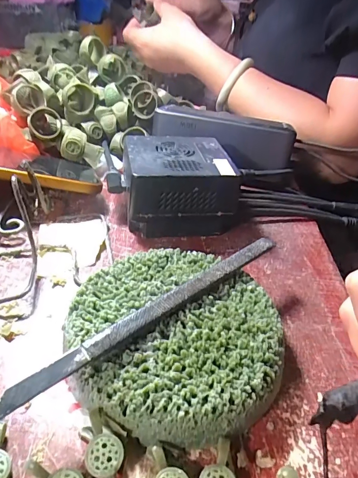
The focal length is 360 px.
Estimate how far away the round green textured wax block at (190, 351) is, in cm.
17.3
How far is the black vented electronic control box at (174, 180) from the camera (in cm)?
27.5
